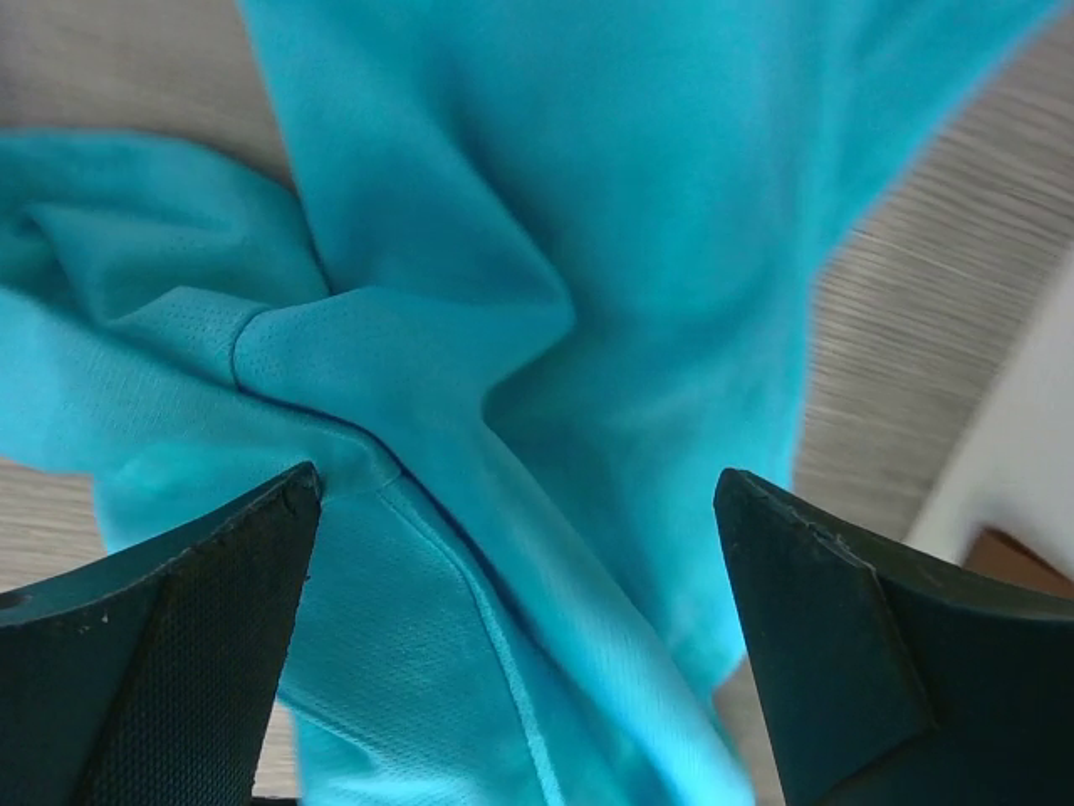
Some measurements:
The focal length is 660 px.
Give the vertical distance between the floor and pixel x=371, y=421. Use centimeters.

4.7 cm

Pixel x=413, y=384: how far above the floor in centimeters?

4.4 cm

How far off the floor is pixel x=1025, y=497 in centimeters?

3.0 cm

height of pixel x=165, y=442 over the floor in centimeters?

4.6 cm

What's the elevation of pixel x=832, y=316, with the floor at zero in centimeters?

0.0 cm

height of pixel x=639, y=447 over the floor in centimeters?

2.0 cm

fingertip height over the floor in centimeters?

4.4 cm

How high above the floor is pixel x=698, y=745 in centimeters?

6.0 cm

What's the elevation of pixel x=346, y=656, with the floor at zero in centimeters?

6.2 cm

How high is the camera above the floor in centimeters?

16.8 cm

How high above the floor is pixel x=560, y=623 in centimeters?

5.8 cm

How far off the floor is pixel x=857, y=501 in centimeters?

0.0 cm

